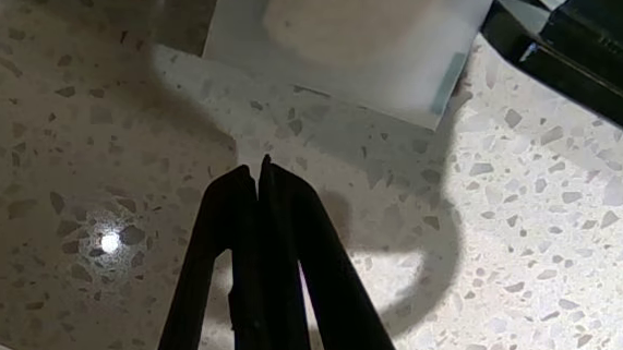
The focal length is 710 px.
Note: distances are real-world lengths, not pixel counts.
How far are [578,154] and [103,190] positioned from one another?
106mm

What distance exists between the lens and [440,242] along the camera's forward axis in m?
0.175

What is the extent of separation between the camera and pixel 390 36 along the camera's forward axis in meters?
0.110

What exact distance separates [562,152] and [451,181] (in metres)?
0.024

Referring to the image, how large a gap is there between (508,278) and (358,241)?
39 mm

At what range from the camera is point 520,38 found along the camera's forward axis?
0.339 feet

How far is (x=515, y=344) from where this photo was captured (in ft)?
0.628

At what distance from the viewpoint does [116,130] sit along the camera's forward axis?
15.2cm

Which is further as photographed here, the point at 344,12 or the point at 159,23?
the point at 159,23

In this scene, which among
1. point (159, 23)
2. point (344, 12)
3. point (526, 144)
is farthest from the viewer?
point (526, 144)

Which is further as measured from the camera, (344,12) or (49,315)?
(49,315)

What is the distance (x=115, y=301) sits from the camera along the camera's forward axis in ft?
0.566

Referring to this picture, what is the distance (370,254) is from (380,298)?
14 millimetres

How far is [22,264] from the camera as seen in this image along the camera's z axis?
165 millimetres

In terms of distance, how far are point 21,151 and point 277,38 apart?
7.4cm

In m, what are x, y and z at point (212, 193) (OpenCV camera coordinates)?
(-0.018, 0.003, 0.125)

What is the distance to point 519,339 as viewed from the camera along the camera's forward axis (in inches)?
7.52

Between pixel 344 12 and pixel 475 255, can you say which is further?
pixel 475 255

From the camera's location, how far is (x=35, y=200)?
0.158 m

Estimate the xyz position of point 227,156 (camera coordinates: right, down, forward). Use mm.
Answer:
(-19, -4, 158)

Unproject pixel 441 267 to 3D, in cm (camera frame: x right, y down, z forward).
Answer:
(3.1, 2.3, 17.8)

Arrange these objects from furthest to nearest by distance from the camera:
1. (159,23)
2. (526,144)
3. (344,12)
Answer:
(526,144) → (159,23) → (344,12)

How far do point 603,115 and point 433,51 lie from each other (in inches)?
1.00
